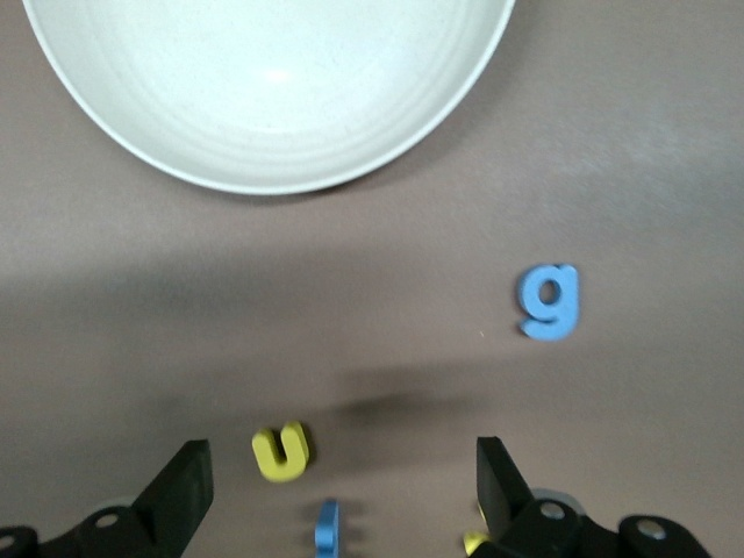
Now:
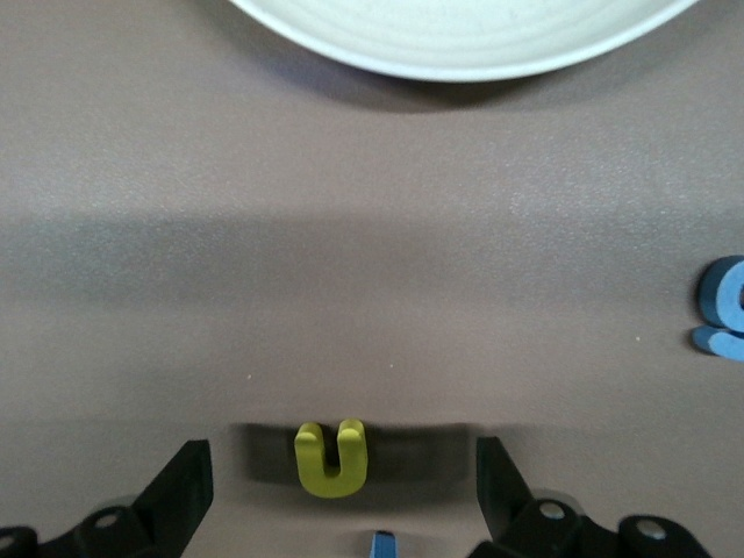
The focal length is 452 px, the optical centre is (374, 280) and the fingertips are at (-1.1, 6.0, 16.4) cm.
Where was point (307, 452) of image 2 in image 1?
[262, 450]
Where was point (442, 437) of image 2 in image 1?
[358, 423]
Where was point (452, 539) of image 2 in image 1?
[381, 499]
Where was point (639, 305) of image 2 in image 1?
[478, 309]
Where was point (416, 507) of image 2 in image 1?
[349, 478]
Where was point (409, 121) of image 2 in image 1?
[293, 209]
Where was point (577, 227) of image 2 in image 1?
[425, 260]
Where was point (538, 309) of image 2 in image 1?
[410, 322]
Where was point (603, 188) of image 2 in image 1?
[437, 231]
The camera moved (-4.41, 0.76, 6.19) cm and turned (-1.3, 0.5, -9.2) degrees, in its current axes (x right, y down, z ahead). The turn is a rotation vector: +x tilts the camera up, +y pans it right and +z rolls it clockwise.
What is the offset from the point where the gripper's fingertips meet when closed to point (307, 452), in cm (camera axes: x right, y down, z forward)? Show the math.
Same point in image 1: (262, 450)
Lens distortion: small
Without the rotation = (262, 450) rotated by (1.3, -0.5, 9.2) degrees = (234, 419)
Disparity in x = 234 - 307 = -73 px
Pixels from centre = 234 - 374 = -140 px
Depth = (focal length * move right - pixels from centre * move ahead) / disparity = (452 * (-4.41) - (-140) * 6.19) / (-73) = (-1993.32 - (-866.6)) / (-73) = -1126.72 / (-73) = 15.4 cm
Right of the camera = (x - centre x) * depth / focal length = (307 - 374) * 15.4 / 452 = -2.3 cm
Down from the camera = (y - centre y) * depth / focal length = (452 - 280) * 15.4 / 452 = 5.9 cm
From the fingertips = (right, down, depth) - fingertips = (-2.3, 5.9, 15.4) - (-1.1, 6.0, 16.4) = (-1.2, -0.1, -1.0) cm
Between the fingers? yes
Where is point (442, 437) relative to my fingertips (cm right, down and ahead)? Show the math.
Same point in image 1: (358, 423)
Lens distortion: small
Without the rotation = (358, 423) rotated by (1.3, -0.5, 9.2) degrees = (332, 407)
Disparity in x = 332 - 442 = -110 px
Pixels from centre = 332 - 374 = -42 px
Depth = (focal length * move right - pixels from centre * move ahead) / disparity = (452 * (-4.41) - (-42) * 6.19) / (-110) = (-1993.32 - (-259.98)) / (-110) = -1733.34 / (-110) = 15.8 cm
Right of the camera = (x - centre x) * depth / focal length = (442 - 374) * 15.8 / 452 = 2.4 cm
Down from the camera = (y - centre y) * depth / focal length = (437 - 280) * 15.8 / 452 = 5.5 cm
From the fingertips = (right, down, depth) - fingertips = (2.4, 5.5, 15.8) - (-1.1, 6.0, 16.4) = (3.5, -0.5, -0.6) cm
Between the fingers? maybe
